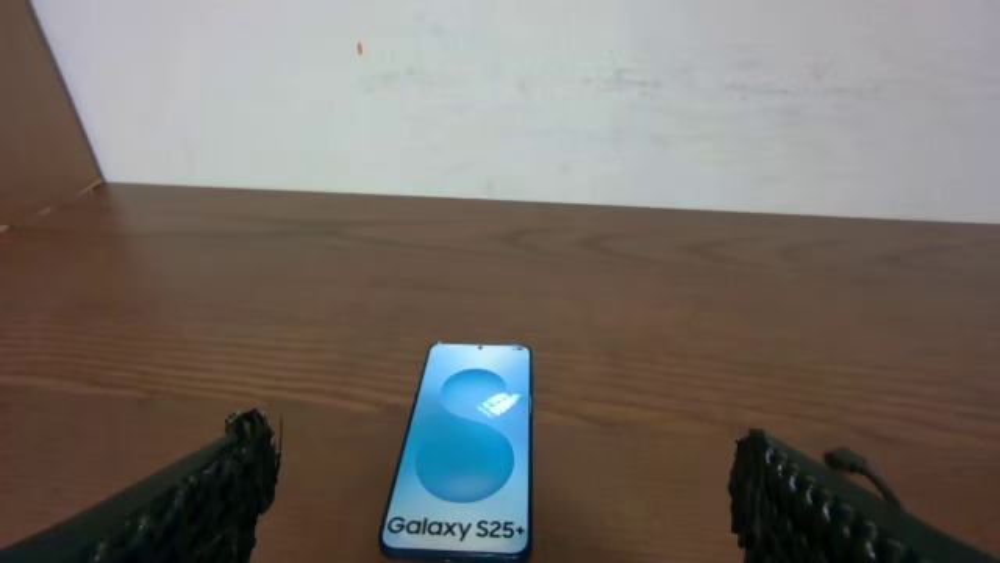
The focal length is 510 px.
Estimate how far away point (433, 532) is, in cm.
24.9
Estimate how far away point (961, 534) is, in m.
0.262
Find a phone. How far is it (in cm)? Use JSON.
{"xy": [457, 516], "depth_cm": 25.7}
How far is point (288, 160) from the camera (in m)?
0.609
